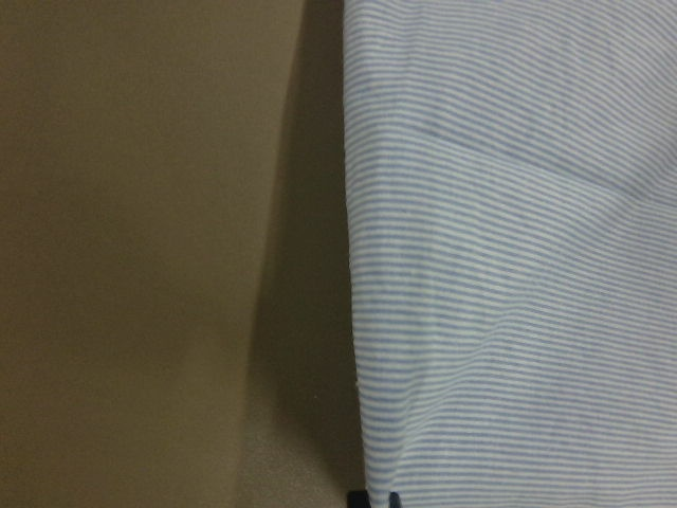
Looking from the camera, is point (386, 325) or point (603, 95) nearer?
point (386, 325)

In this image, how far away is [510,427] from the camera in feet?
0.624

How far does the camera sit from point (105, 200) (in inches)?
6.41

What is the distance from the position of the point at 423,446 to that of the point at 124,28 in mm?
177

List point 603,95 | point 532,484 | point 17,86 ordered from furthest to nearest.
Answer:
1. point 603,95
2. point 532,484
3. point 17,86

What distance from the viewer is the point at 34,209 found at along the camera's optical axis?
157 mm

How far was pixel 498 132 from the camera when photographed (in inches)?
7.67

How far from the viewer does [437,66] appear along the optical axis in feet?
0.608

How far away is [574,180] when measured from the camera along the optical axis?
0.679ft

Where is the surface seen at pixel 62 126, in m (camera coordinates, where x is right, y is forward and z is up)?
(-0.090, 0.160, 0.042)

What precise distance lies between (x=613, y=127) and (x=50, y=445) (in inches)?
9.78

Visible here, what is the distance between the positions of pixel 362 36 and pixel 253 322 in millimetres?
109

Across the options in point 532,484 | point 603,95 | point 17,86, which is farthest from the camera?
point 603,95

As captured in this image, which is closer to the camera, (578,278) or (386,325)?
(386,325)

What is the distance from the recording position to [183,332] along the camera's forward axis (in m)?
0.168

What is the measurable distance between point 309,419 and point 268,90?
120 millimetres

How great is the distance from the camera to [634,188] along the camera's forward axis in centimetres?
21.7

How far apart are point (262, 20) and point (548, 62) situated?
11.7cm

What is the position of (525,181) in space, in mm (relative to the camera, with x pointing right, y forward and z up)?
(75, 198, 30)

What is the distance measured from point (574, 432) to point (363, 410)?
9.8 centimetres

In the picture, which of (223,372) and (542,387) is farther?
(542,387)

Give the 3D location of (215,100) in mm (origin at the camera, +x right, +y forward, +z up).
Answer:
(-43, 171, 55)

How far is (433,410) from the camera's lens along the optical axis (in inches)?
6.95
